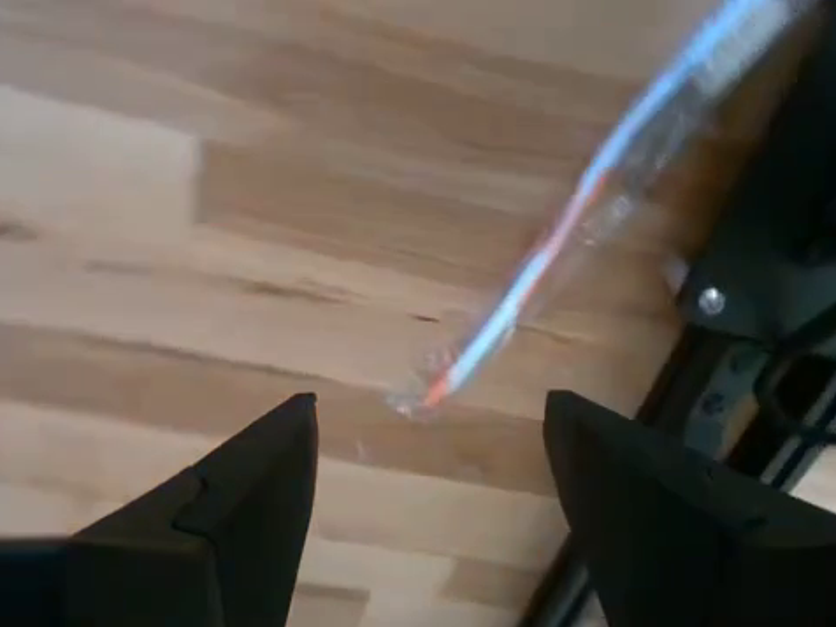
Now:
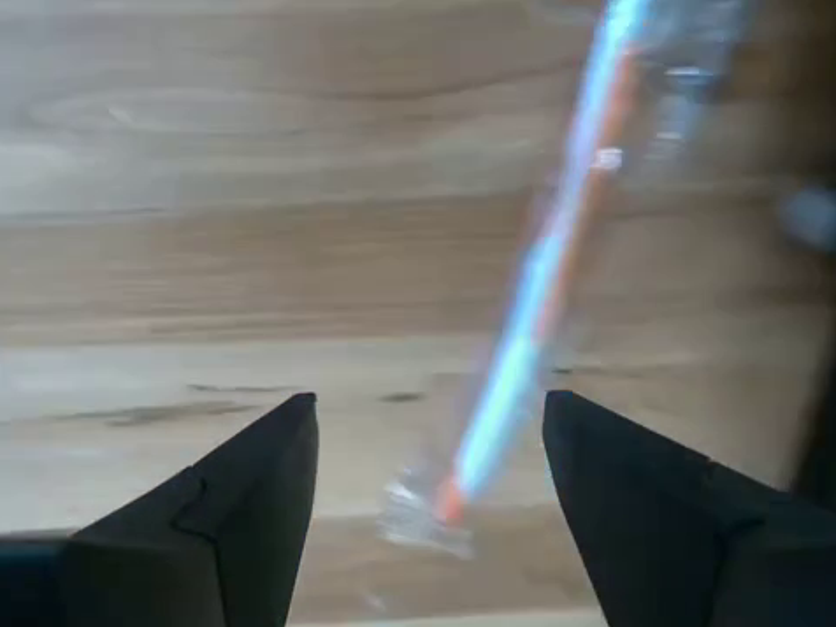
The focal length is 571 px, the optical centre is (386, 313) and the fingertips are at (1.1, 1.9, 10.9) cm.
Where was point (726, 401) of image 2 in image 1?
[605, 369]
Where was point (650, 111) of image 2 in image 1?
[613, 201]
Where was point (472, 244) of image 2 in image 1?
[493, 240]
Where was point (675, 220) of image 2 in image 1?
[606, 259]
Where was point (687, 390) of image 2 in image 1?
[586, 357]
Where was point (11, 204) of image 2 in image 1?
[241, 141]
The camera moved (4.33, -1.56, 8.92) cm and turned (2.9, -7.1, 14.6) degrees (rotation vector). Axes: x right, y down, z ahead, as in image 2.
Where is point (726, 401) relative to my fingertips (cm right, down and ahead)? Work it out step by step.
Match in image 1: (605, 369)
Lens distortion: small
Corrected for the turn = (605, 369) rotated by (-2.9, 7.1, -14.6) degrees = (703, 332)
Shift in y = 332 - 401 = -69 px
Pixels from centre = 332 - 313 = 19 px
Depth = (focal length * move down - pixels from centre * move ahead) / shift = (571 * (-1.56) - 19 * 8.92) / (-69) = (-890.76 - 169.48) / (-69) = -1060.24 / (-69) = 15.4 cm
Right of the camera = (x - centre x) * depth / focal length = (726 - 386) * 15.4 / 571 = 9.2 cm
Down from the camera = (y - centre y) * depth / focal length = (401 - 313) * 15.4 / 571 = 2.4 cm
From the fingertips = (right, down, depth) - fingertips = (9.2, 2.4, 15.4) - (1.1, 1.9, 10.9) = (8.1, 0.5, 4.5) cm
Between the fingers? no
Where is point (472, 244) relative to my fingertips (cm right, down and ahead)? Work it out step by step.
Match in image 1: (493, 240)
Lens distortion: small
Corrected for the turn = (493, 240) rotated by (-2.9, 7.1, -14.6) degrees = (548, 233)
Shift in x = 548 - 472 = 76 px
Pixels from centre = 548 - 386 = 162 px
Depth = (focal length * move right - pixels from centre * move ahead) / shift = (571 * 4.33 - 162 * 8.92) / 76 = (2472.43 - 1445.04) / 76 = 1027.39 / 76 = 13.5 cm
Right of the camera = (x - centre x) * depth / focal length = (472 - 386) * 13.5 / 571 = 2.0 cm
Down from the camera = (y - centre y) * depth / focal length = (244 - 313) * 13.5 / 571 = -1.6 cm
From the fingertips = (right, down, depth) - fingertips = (2.0, -1.6, 13.5) - (1.1, 1.9, 10.9) = (0.9, -3.5, 2.6) cm
Between the fingers? no
